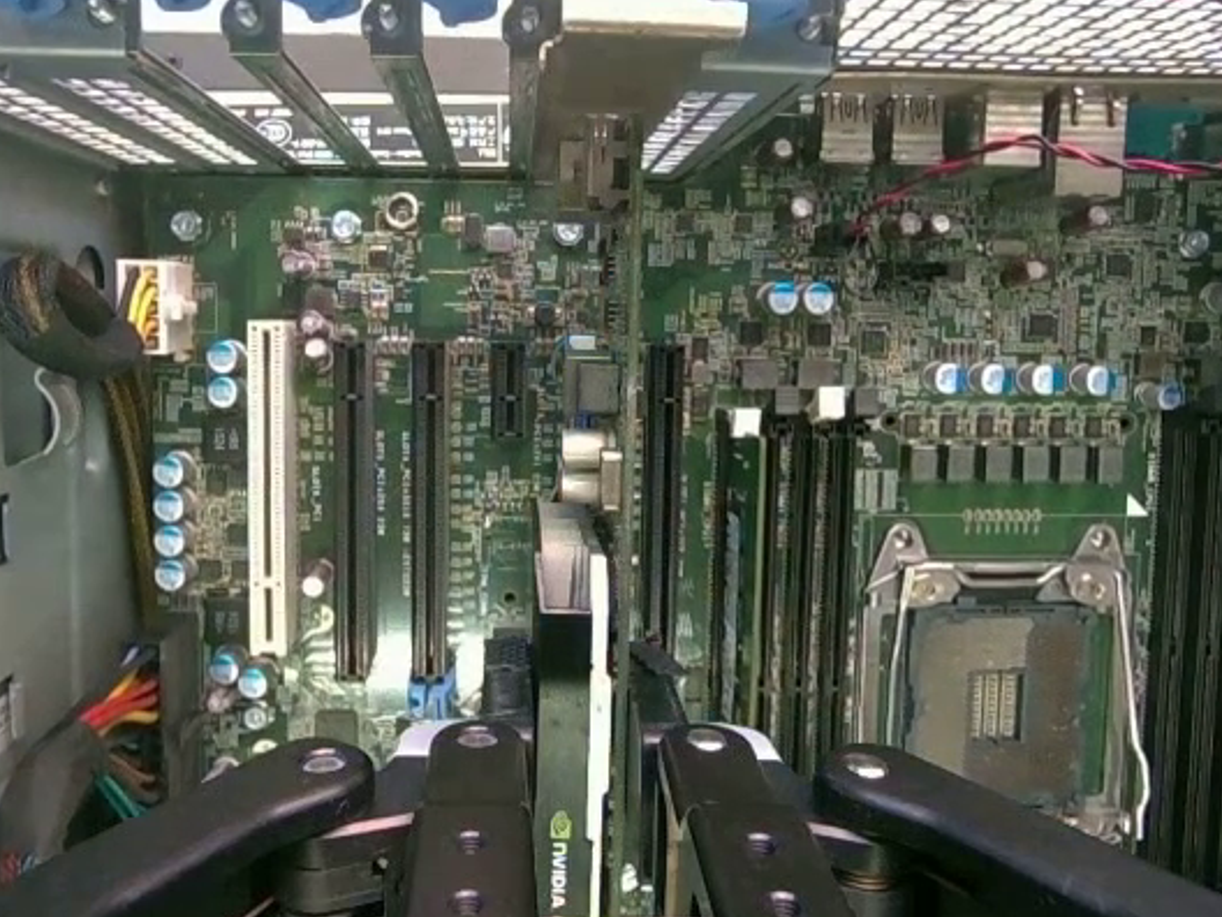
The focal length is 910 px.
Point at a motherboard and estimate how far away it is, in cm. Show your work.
Pixel: (871, 441)
Endpoints: (154, 413), (1157, 497)
Apparent size = sqrt((1157 - 154)^2 + (497 - 413)^2) = 1007 px
Physical size: about 27.5 cm
Distance = focal length * physical size / apparent size = 910 * 27.5 / 1007 = 24.9 cm
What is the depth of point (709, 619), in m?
0.248
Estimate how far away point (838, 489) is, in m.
0.246
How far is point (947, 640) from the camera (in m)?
0.249
